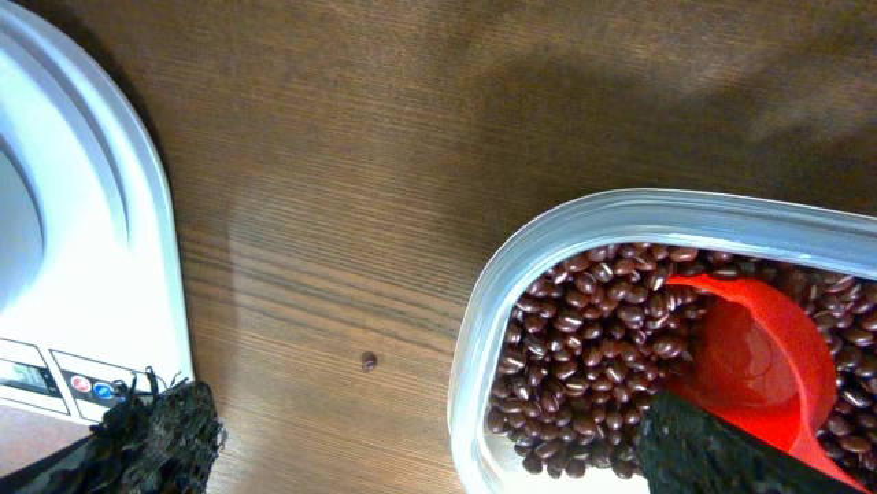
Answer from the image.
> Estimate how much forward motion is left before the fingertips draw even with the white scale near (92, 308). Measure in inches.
3.9 inches
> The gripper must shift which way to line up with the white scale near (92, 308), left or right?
left
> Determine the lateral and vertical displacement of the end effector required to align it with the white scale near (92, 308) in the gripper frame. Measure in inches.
left 6.2 inches; down 1.5 inches
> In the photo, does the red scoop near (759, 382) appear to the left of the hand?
nope
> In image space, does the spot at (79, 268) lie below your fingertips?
nope
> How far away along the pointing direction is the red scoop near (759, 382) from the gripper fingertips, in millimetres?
29 millimetres
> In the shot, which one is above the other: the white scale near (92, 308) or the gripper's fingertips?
the white scale near (92, 308)
